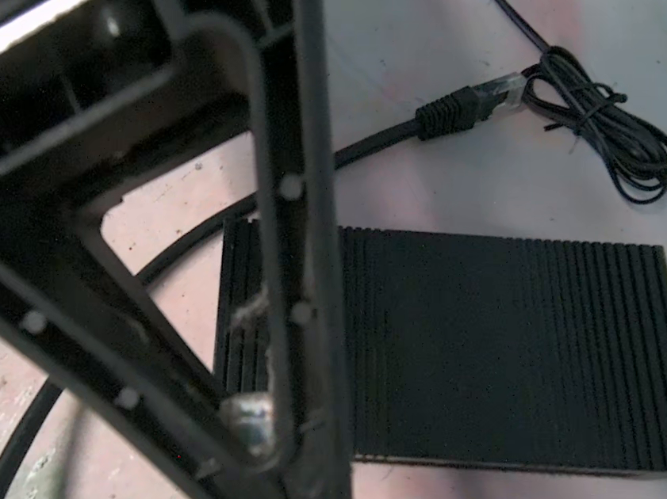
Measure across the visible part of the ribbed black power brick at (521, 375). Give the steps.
Actual span: about 6.8 cm
Edges: (517, 469), (528, 239)
Apparent span = sqrt((528 - 517)^2 + (469 - 239)^2) = 230 px
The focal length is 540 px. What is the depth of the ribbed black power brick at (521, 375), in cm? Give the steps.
Distance = focal length * actual span / apparent span = 540 * 6.8 / 230 = 16.0 cm
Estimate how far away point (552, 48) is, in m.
0.23
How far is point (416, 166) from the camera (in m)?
0.21
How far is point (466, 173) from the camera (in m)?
0.21
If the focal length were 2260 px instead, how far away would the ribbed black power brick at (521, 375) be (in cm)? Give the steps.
Distance = focal length * actual span / apparent span = 2260 * 6.8 / 230 = 66.8 cm
